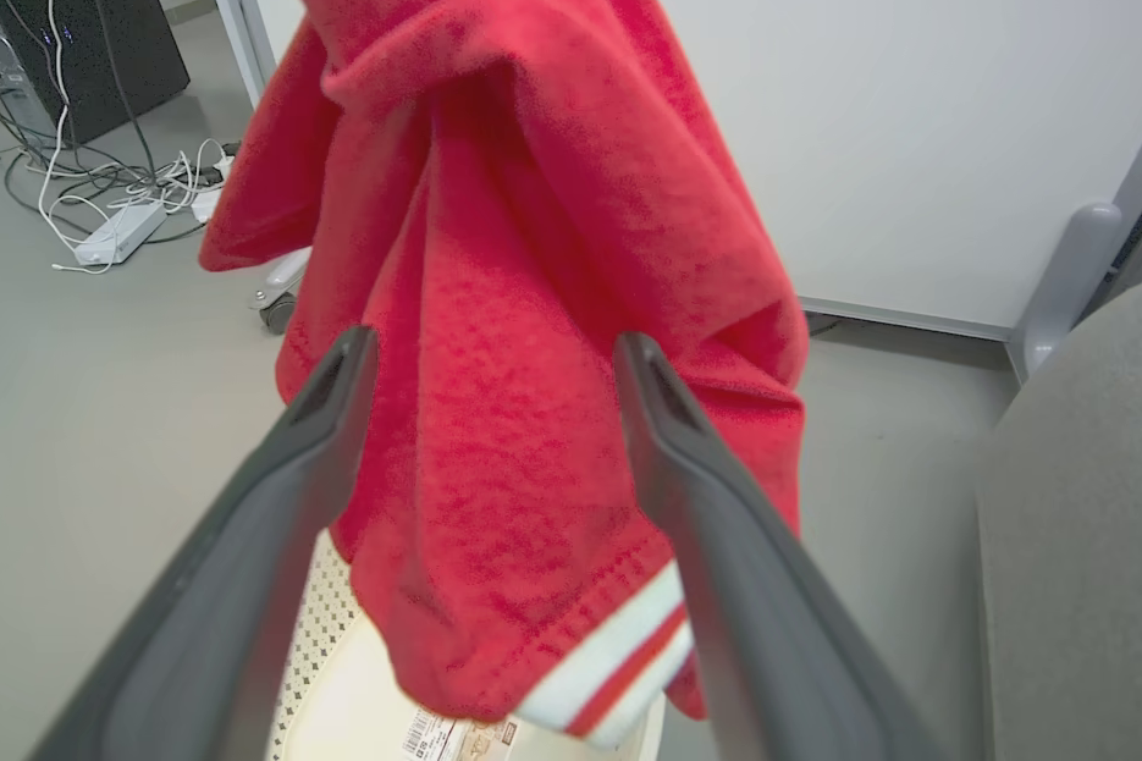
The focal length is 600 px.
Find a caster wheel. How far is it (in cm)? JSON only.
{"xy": [268, 313], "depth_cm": 87.3}
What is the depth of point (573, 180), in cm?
11.0
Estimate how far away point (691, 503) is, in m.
0.07
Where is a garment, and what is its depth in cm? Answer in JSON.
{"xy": [485, 152], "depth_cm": 12.1}
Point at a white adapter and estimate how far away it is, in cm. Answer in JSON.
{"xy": [132, 221], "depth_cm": 120.0}
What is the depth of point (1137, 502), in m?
0.28
